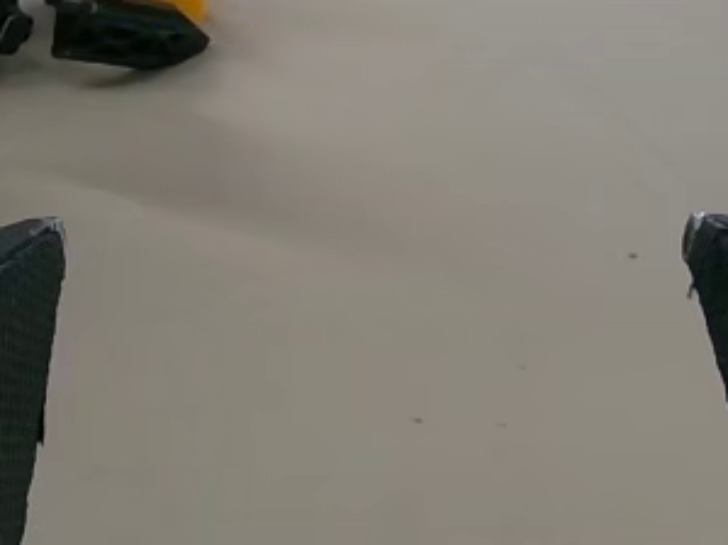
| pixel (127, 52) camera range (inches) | 13.7 |
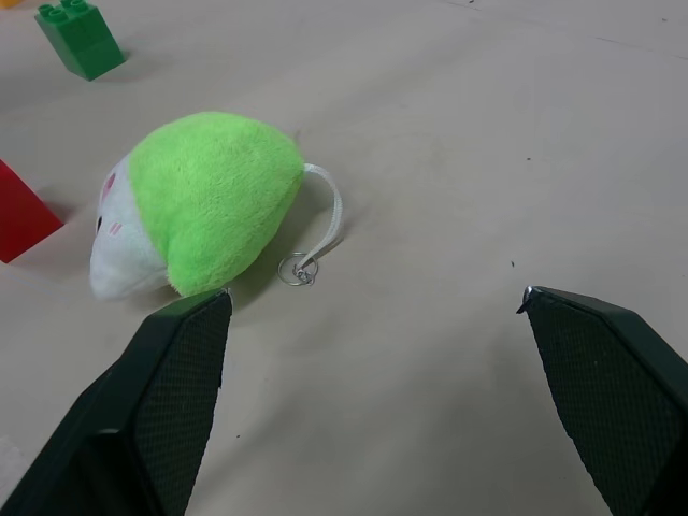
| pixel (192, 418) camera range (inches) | 3.0 |
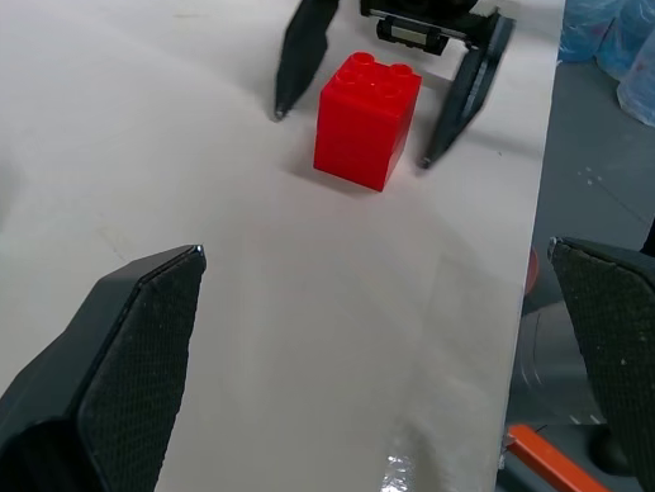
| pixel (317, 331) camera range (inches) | 6.4 |
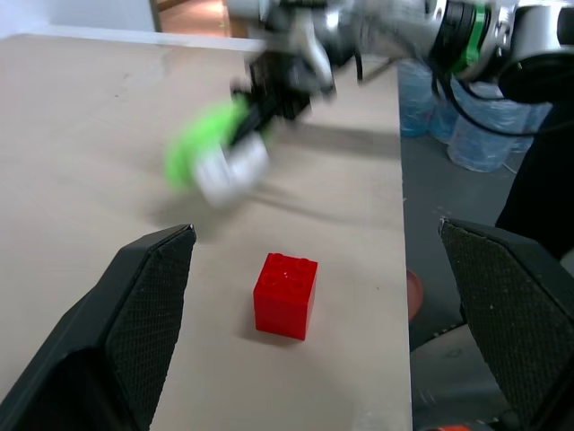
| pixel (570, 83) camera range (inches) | 11.7 |
